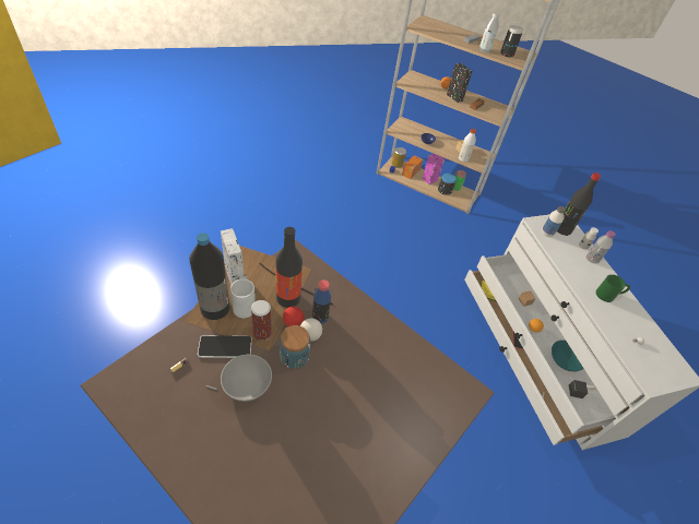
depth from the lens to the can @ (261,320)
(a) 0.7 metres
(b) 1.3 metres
b
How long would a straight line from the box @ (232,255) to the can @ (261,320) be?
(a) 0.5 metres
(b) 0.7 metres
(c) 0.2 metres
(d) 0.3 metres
c
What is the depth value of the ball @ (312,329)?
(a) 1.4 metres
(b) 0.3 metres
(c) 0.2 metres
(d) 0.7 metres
a
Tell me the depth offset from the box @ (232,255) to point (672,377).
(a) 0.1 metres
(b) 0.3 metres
b
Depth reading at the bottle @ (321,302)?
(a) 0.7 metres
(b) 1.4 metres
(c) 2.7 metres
b
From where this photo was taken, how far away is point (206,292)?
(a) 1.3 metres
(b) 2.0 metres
a
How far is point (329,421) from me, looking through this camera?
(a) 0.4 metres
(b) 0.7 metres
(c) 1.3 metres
c
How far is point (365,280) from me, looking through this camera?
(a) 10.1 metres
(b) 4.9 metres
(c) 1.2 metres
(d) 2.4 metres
d
